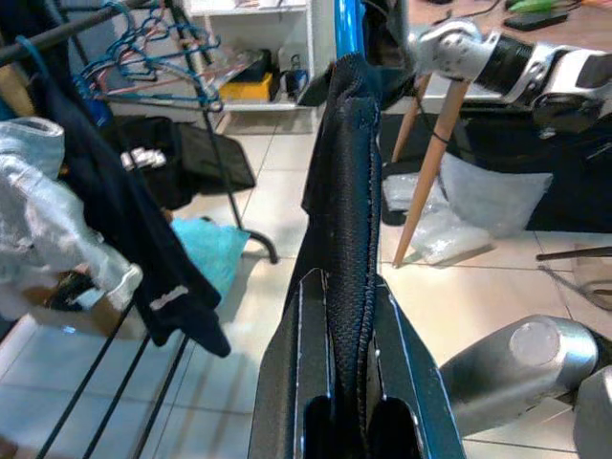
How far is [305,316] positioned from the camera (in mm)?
76

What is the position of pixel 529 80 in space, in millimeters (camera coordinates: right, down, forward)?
(222, -144, 387)

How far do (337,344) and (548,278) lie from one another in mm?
1377

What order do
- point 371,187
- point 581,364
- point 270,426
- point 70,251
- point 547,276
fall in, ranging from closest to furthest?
point 270,426 → point 371,187 → point 581,364 → point 70,251 → point 547,276

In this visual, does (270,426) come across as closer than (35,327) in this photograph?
Yes

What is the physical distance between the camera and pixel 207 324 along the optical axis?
0.822m

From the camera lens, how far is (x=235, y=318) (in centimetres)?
120.3

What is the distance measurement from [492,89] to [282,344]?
0.429m

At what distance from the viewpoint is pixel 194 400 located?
1017mm

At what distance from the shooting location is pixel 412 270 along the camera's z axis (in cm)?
130.4

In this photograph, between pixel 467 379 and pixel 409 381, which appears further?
pixel 467 379

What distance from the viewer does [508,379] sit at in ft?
1.257

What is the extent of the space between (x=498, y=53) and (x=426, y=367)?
1.361 ft

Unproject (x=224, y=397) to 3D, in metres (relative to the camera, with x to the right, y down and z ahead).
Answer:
(-0.220, 0.455, 1.016)

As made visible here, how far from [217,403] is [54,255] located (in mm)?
674

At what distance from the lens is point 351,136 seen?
0.350 ft

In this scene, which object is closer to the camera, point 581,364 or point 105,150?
point 581,364

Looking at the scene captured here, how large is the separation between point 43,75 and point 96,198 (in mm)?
194

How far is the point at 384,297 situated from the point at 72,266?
0.527 m

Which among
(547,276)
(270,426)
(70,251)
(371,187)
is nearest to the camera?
(270,426)

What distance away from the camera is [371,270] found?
81 millimetres

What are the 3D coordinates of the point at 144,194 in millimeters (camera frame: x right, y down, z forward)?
(-260, -48, 618)

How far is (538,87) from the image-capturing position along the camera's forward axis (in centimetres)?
38.4
